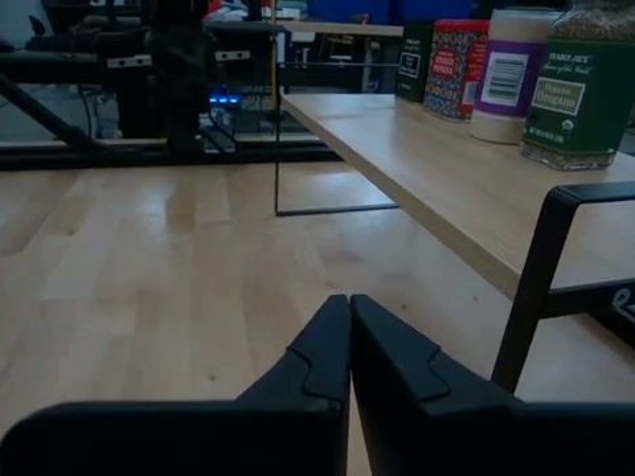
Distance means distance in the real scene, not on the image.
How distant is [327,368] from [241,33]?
552 mm

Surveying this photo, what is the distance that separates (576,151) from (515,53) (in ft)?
0.276

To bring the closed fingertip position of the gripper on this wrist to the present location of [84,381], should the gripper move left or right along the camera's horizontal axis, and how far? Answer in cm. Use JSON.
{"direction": "left", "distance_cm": 16.7}

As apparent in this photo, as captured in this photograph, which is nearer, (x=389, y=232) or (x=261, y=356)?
(x=261, y=356)

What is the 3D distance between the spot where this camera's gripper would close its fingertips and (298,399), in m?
0.053

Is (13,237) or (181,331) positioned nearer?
(181,331)

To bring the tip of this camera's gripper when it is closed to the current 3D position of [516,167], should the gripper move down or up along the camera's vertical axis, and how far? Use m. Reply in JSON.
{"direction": "up", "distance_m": 0.062}

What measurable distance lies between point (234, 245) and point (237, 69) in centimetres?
24.0

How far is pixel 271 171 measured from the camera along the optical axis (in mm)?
710

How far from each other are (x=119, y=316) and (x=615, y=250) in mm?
338

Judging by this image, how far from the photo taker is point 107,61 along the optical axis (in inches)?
19.25

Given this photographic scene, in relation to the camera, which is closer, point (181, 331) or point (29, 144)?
point (181, 331)

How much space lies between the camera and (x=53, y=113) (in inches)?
25.50

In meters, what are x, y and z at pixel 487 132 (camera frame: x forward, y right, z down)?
(0.319, 0.125, -0.077)

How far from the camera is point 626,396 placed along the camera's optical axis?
306 millimetres

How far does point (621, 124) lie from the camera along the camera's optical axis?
26.3cm

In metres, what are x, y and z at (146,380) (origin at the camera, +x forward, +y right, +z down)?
(0.292, -0.118, 0.098)

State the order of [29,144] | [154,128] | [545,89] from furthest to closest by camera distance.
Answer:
[154,128] > [29,144] > [545,89]

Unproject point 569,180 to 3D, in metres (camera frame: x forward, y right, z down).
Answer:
(0.246, 0.143, -0.033)

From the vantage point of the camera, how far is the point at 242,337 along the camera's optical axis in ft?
1.105

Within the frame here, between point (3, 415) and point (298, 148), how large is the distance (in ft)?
2.027

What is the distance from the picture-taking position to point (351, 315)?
92mm

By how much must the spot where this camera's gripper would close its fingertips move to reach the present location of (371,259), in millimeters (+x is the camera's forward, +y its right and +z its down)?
(351, 49, 4)

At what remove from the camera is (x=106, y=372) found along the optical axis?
0.970ft

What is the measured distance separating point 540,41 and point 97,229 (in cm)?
46.9

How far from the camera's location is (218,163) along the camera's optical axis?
0.735m

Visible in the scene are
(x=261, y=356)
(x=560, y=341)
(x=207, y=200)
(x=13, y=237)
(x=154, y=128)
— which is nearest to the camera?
(x=261, y=356)
